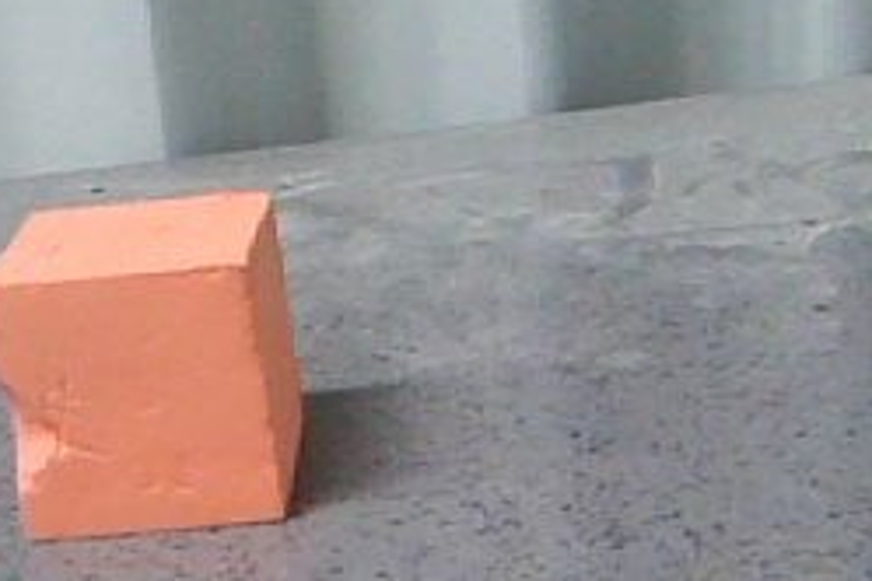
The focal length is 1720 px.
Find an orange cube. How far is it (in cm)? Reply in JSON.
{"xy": [134, 316], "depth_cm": 36.9}
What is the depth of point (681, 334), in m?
0.470
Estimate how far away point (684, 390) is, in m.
0.433
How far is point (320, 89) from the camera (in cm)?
72.4
